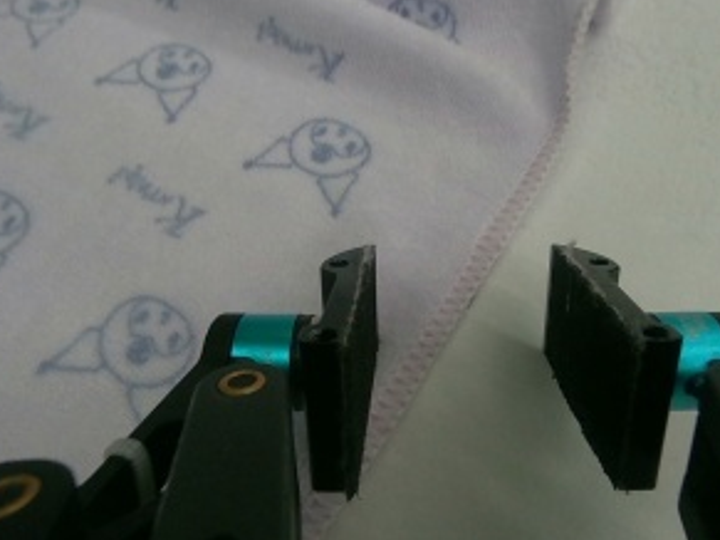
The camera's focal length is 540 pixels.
Estimate the camera's range to the spot at (681, 241). (Unit: centimetres) Answer: 11.6 centimetres
Distance between the hem at (466, 283) and the spot at (414, 157) please
(Unit: centimetres) Answer: 3.5 centimetres
I want the one farther from the camera, the hem at (466, 283) or the spot at (129, 179). Answer: The spot at (129, 179)
